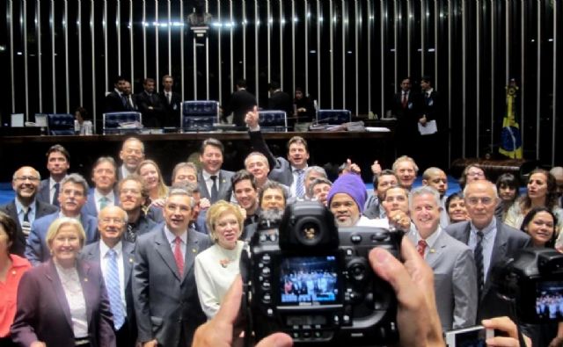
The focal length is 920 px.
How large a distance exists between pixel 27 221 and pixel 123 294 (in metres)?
1.11

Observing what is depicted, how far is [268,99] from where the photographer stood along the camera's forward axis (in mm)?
11477

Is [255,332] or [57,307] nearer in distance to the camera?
[255,332]

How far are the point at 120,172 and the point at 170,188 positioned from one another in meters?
1.32

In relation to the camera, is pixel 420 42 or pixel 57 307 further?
pixel 420 42

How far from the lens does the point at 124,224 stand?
4.57m

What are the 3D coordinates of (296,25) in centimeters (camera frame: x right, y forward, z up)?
(21, 1282, 205)

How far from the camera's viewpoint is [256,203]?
208 inches

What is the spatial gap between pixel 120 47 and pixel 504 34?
5159 millimetres

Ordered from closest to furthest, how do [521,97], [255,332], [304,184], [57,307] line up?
[255,332] → [57,307] → [304,184] → [521,97]

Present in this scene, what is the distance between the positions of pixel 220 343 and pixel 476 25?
1097 centimetres

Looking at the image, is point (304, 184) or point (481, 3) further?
point (481, 3)

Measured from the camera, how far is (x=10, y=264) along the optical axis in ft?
14.0

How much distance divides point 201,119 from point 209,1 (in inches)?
109

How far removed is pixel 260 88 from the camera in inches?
502

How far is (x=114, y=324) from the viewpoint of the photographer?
14.6 feet

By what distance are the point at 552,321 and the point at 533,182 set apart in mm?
3814

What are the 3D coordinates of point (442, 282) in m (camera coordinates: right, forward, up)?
(0.69, 3.96, -0.47)

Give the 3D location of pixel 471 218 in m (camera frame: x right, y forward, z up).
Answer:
(0.95, 4.63, -0.22)

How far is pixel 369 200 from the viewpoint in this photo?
572 cm

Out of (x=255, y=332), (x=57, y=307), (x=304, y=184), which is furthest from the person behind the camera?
(x=304, y=184)

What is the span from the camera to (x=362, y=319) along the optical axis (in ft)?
6.30

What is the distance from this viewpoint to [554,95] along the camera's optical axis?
1162cm
